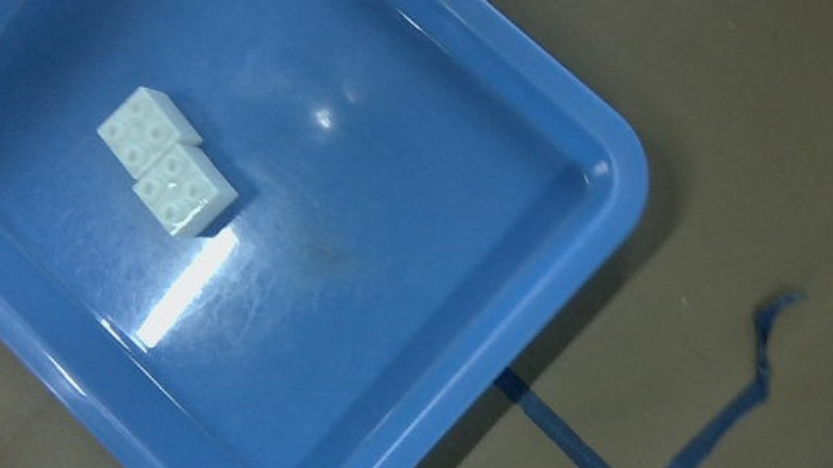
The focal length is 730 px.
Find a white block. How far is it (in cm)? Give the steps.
Pixel: (182, 188)
Edges: (156, 163), (214, 220)
Span in the image = √((214 − 156)² + (220 − 163)²) = 81 px
Real span ≈ 3.7 cm
Depth = focal length × real span ÷ span in the image = 730 × 3.7 ÷ 81 = 33.3 cm
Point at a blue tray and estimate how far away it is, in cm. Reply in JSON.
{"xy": [429, 176], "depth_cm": 34.0}
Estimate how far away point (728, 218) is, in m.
0.32
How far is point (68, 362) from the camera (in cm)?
34.4
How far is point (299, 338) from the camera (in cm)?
35.1
